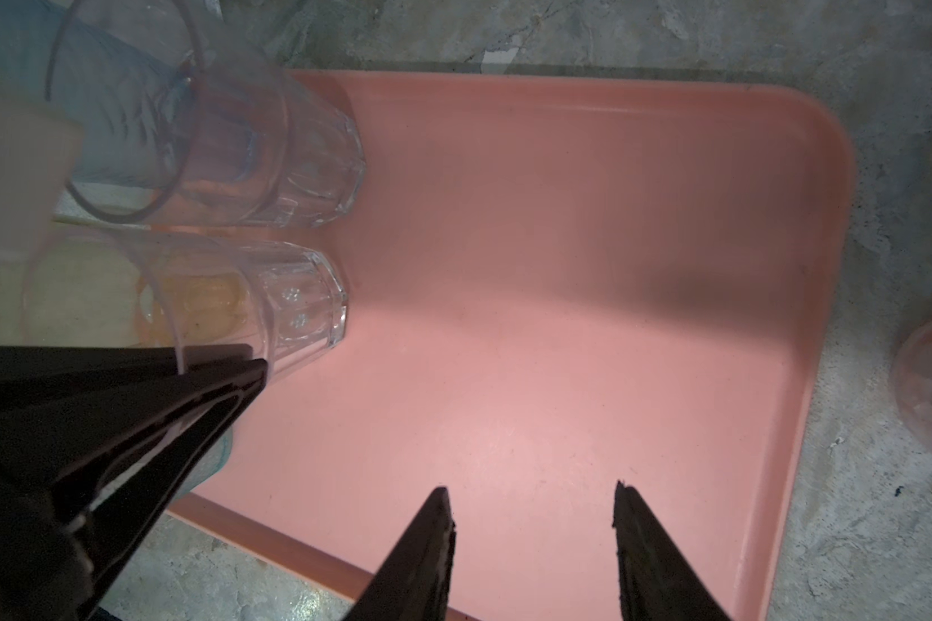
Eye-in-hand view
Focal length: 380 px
Operator: How far is the tray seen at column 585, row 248 laterally from where the fingertips are?
[A] 0.03 meters to the left [B] 0.03 meters to the right
Robot: B
Operator: In the direction the gripper is pointing, how far off is the tray?
[A] 0.07 meters [B] 0.11 meters [C] 0.18 meters [D] 0.30 meters
Robot: B
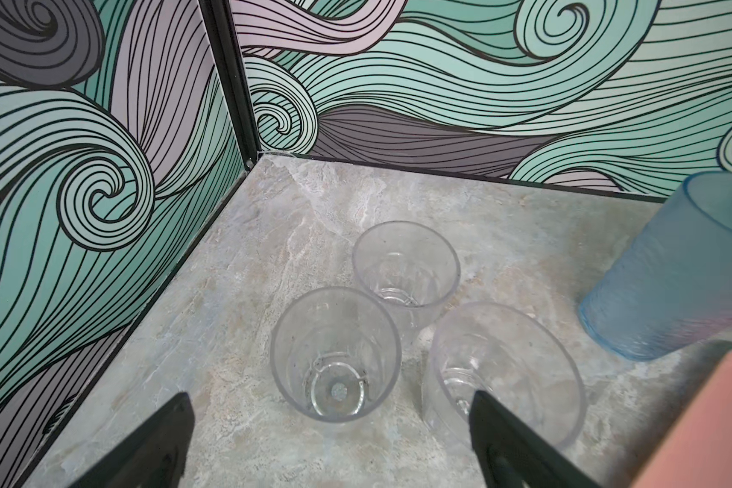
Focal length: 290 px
Operator: How far is the blue tumbler laterally from where the fingertips are?
[A] 0.25 meters to the left [B] 0.25 meters to the right
Robot: B
Operator: In the direction the gripper is pointing, how far off is the blue tumbler?
[A] 0.05 meters [B] 0.11 meters
Robot: B
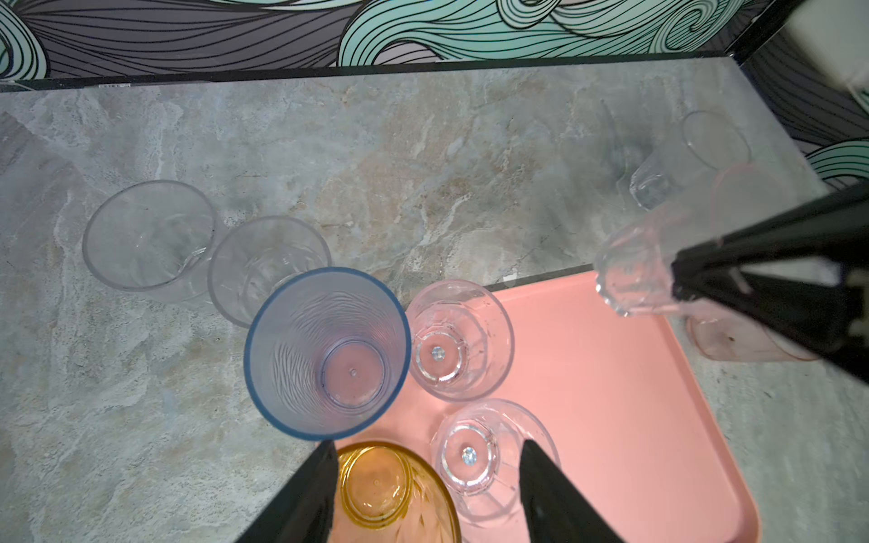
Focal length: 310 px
Operator: How far is the tray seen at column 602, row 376 laterally from where the fingertips are?
[A] 0.18 meters to the right [B] 0.18 meters to the left
Robot: A
Operator: In the direction the gripper is pointing, how far off is the tall frosted grey tumbler seen at column 339, row 357?
[A] 0.16 meters [B] 0.04 meters [C] 0.10 meters [D] 0.06 meters
Robot: A
